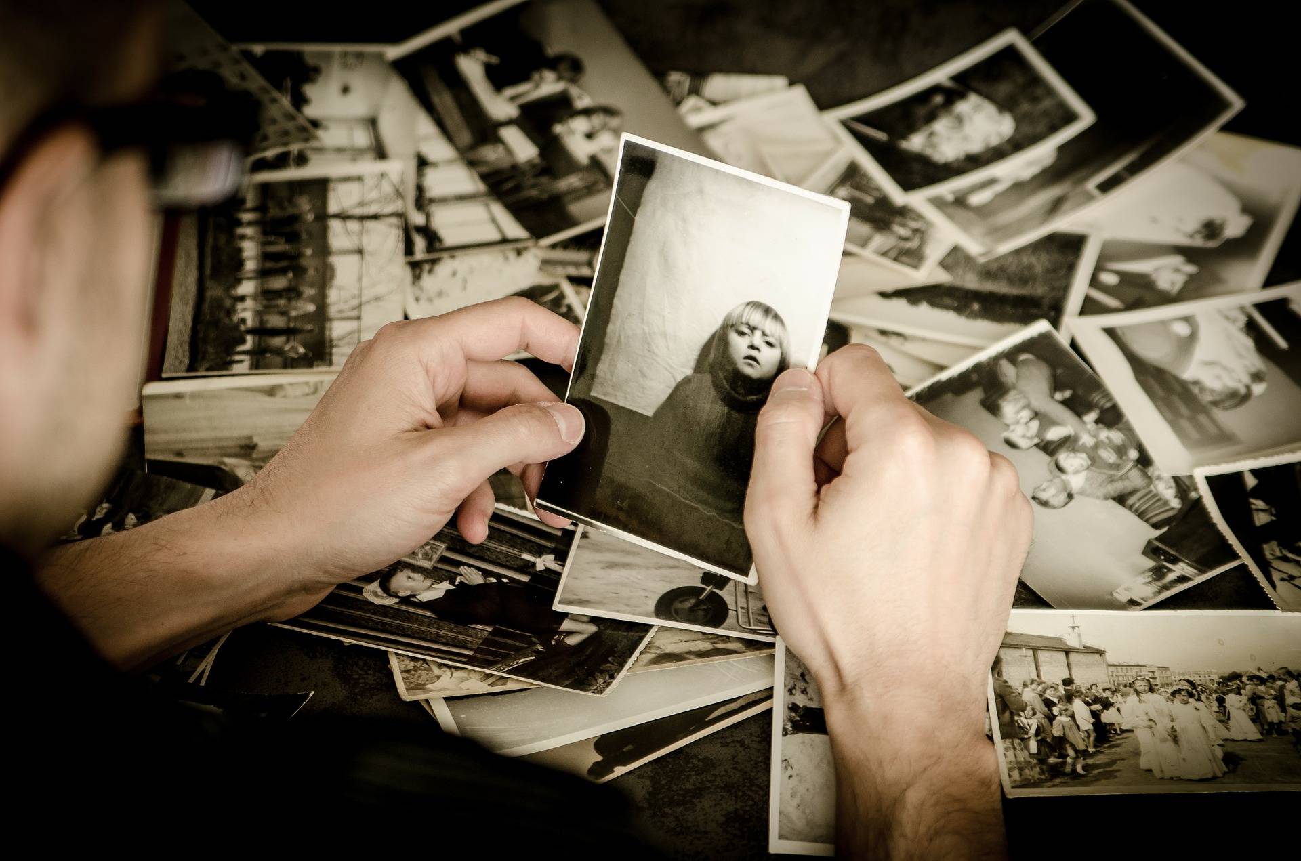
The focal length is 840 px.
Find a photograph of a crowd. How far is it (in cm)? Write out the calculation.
Pixel: (1081, 476)
Edges: (980, 354), (1175, 591)
Size in pixels = √((1175 - 980)² + (591 - 354)²) = 307 px
True size ≈ 11.1 cm
Distance from the camera = focal length × true size / size in pixels = 840 × 11.1 / 307 = 30.4 cm
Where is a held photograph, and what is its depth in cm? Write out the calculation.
Pixel: (690, 350)
Edges: (643, 545), (736, 171)
Size in pixels = √((736 - 643)² + (545 - 171)²) = 385 px
True size ≈ 12.7 cm
Distance from the camera = focal length × true size / size in pixels = 840 × 12.7 / 385 = 27.7 cm
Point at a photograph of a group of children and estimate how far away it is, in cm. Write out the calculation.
Pixel: (483, 609)
Edges: (288, 622), (650, 633)
Size in pixels = √((650 - 288)² + (633 - 622)²) = 362 px
True size ≈ 12.7 cm
Distance from the camera = focal length × true size / size in pixels = 840 × 12.7 / 362 = 29.5 cm
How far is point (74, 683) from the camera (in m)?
0.17
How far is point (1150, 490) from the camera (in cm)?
30.1
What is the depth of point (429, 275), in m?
0.35
